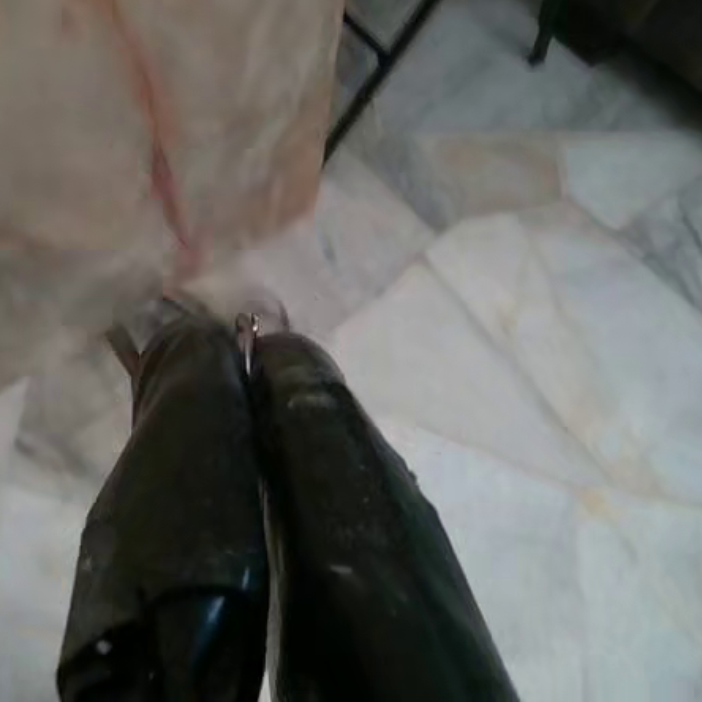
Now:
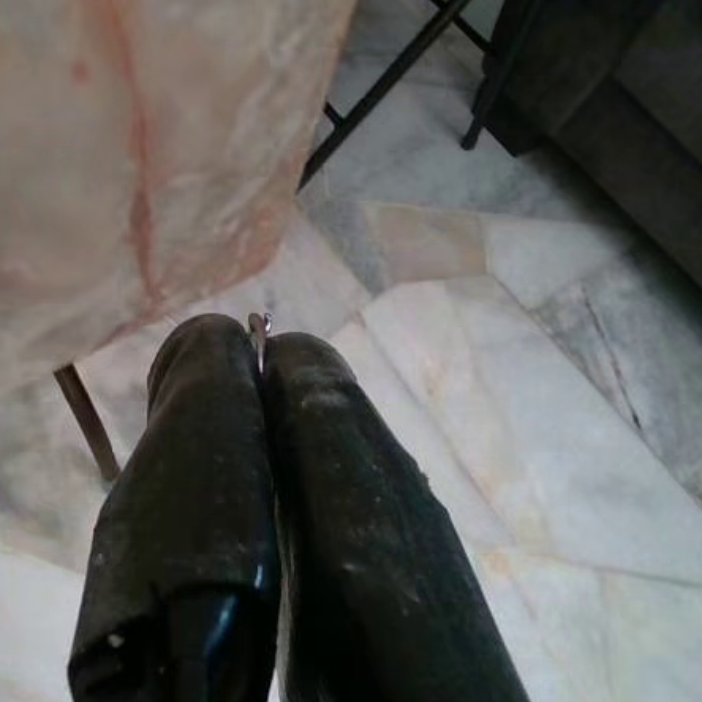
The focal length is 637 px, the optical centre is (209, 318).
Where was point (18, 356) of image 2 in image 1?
[63, 322]
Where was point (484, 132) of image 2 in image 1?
[554, 42]
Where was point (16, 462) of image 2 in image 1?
[89, 430]
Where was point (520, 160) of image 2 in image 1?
[598, 69]
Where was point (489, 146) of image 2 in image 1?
[560, 57]
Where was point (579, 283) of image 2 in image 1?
[674, 198]
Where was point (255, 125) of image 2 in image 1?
[267, 59]
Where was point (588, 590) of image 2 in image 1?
[699, 528]
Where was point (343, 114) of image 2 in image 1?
[386, 46]
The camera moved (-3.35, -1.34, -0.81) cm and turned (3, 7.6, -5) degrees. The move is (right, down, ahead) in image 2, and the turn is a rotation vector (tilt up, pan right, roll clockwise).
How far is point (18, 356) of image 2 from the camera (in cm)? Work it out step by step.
Match in image 1: (63, 322)
Lens distortion: small
Without the rotation = (63, 322) rotated by (-3, -7.6, 5) degrees = (-31, 339)
Shift in x = -31 - 18 = -49 px
Pixels from centre = -31 - 209 = -240 px
Depth = (focal length × move right - pixels from centre × move ahead) / shift = (637 × (-3.35) - (-240) × (-0.81)) / (-49) = (-2133.95 - 194.4) / (-49) = -2328.35 / (-49) = 47.5 cm
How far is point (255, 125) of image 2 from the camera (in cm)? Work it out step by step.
Match in image 1: (267, 59)
Lens distortion: small
Without the rotation = (267, 59) rotated by (-3, -7.6, 5) degrees = (202, 101)
Shift in x = 202 - 255 = -53 px
Pixels from centre = 202 - 209 = -7 px
Depth = (focal length × move right - pixels from centre × move ahead) / shift = (637 × (-3.35) - (-7) × (-0.81)) / (-53) = (-2133.95 - 5.67) / (-53) = -2139.62 / (-53) = 40.4 cm
